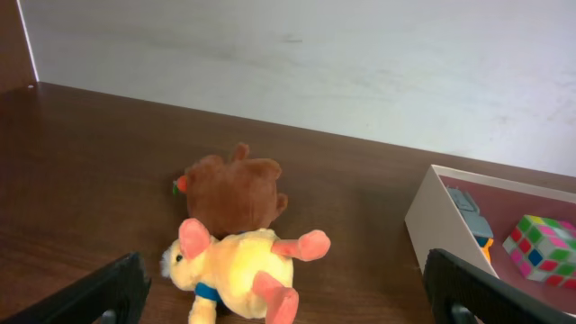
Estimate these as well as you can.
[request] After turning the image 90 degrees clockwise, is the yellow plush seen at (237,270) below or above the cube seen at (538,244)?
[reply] Above
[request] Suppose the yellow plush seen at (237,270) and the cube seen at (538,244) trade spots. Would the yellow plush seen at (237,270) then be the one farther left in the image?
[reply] No
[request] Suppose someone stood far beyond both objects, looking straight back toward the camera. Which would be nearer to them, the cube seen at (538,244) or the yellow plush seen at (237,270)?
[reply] The cube
